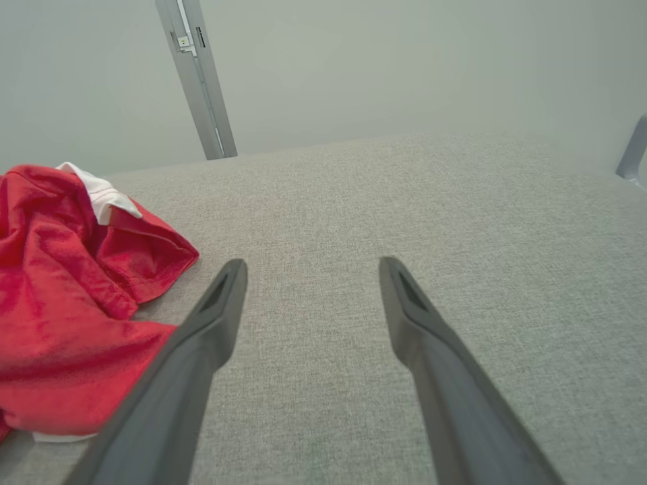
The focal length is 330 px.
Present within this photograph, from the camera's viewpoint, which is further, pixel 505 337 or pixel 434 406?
pixel 505 337

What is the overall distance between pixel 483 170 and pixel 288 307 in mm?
253

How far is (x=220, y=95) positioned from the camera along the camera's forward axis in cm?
69.0

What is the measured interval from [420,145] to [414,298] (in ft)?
1.191

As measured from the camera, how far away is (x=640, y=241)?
0.253 m

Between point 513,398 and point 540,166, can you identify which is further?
point 540,166

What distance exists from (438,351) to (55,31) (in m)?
0.849

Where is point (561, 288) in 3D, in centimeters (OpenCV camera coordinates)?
(15.2, 3.0, 22.0)

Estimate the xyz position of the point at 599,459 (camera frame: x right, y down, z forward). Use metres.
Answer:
(0.124, 0.097, 0.150)

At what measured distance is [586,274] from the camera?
0.749 feet

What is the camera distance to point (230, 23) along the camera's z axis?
2.008ft

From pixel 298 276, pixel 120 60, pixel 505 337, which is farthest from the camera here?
pixel 120 60

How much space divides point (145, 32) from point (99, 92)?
0.164 meters

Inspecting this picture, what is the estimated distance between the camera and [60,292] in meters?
0.154

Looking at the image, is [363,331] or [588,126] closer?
[363,331]

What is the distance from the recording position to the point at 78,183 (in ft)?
0.637

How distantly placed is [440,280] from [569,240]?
0.110 m

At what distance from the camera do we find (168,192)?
1.180 feet

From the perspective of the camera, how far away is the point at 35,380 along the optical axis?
0.144 metres

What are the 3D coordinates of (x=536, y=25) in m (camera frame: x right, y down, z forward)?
(0.419, -0.427, 0.661)

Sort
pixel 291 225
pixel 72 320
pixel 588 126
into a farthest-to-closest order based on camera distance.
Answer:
pixel 588 126, pixel 291 225, pixel 72 320

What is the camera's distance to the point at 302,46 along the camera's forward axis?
2.131ft

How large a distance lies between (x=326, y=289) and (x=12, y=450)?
0.647 ft
